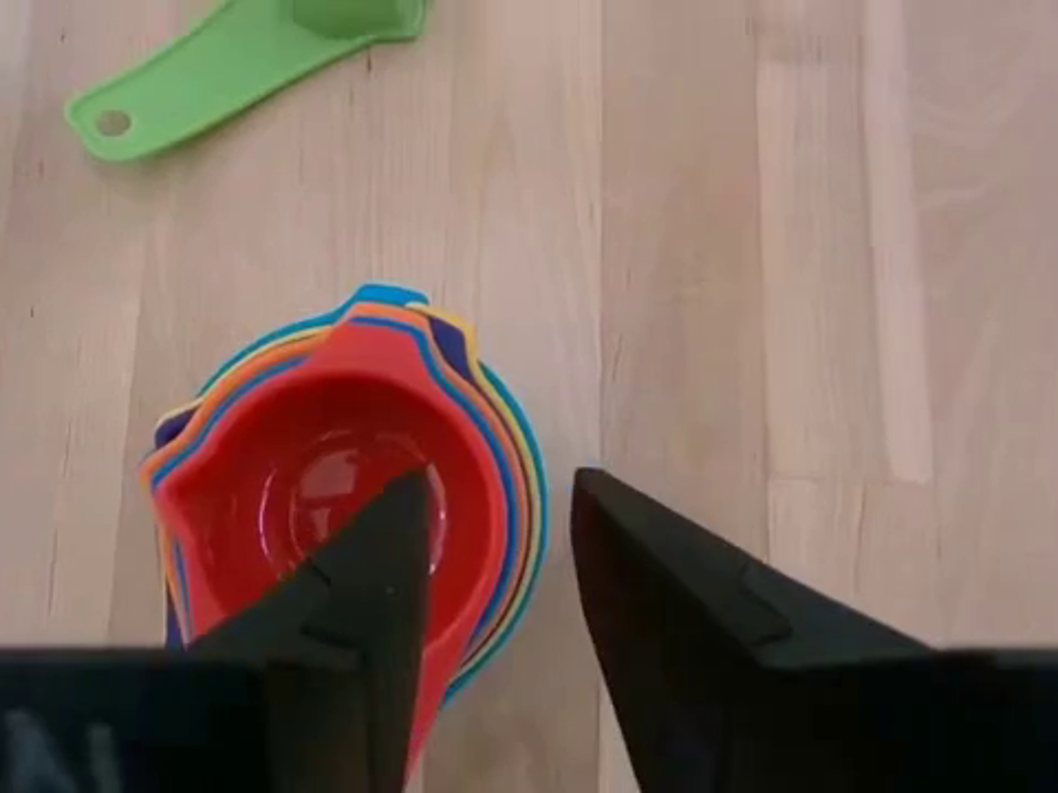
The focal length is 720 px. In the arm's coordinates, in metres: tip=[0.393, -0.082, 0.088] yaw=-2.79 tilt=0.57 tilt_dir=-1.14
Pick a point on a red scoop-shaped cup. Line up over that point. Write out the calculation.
Red scoop-shaped cup: at (351, 421)
Spot straight below the gripper: (494, 522)
Gap right in the picture ≈ -0.029 m
Gap up in the picture ≈ 0.020 m
Picture right, in the arm's axes = (cos(yaw), sin(yaw)) = (cos(-2.79), sin(-2.79)) = (-0.939, -0.344)
Picture up, in the arm's axes = (-sin(yaw), cos(yaw)) = (0.344, -0.939)
Move = gap right × picture right + gap up × picture up = -0.029 × (-0.939, -0.344) + 0.020 × (0.344, -0.939) = (0.034, -0.009) m
New position = tip + move = (0.393, -0.082) + (0.034, -0.009) = (0.427, -0.091) m
Distance to move = √(0.034² + (-0.009)²) = 0.035 m
Lined up before moving (within 0.02 m)? 0.035 ≥ 0.02, so no
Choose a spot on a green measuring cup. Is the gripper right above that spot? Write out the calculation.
Green measuring cup: at (263, 42)
Spot straight below the gripper: (494, 522)
Gap right in the picture ≈ -0.069 m
Gap up in the picture ≈ 0.151 m
Picture right, in the arm's axes = (cos(yaw), sin(yaw)) = (cos(-2.79), sin(-2.79)) = (-0.939, -0.344)
Picture up, in the arm's axes = (-sin(yaw), cos(yaw)) = (0.344, -0.939)
Move = gap right × picture right + gap up × picture up = -0.069 × (-0.939, -0.344) + 0.151 × (0.344, -0.939) = (0.117, -0.118) m
New position = tip + move = (0.393, -0.082) + (0.117, -0.118) = (0.510, -0.200) m
Distance to move = √(0.117² + (-0.118)²) = 0.166 m
Lined up (within 0.02 m)? 0.166 ≥ 0.02, so no
